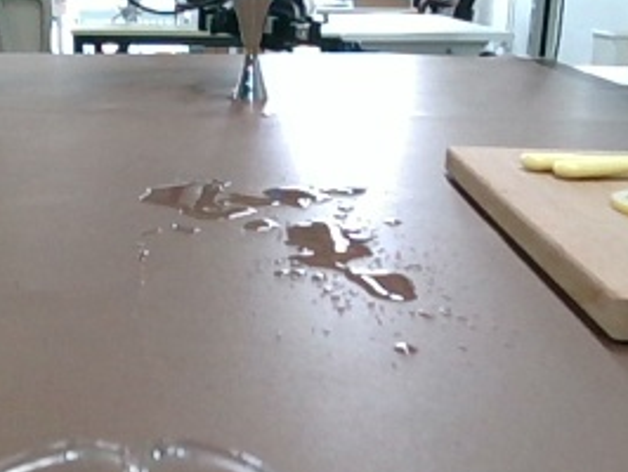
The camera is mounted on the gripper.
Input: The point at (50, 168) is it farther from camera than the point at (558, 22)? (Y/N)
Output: N
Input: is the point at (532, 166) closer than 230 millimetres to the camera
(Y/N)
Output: N
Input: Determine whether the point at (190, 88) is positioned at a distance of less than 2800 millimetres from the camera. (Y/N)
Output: Y
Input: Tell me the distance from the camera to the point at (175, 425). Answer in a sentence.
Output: The camera is 267 millimetres from the point at (175, 425).
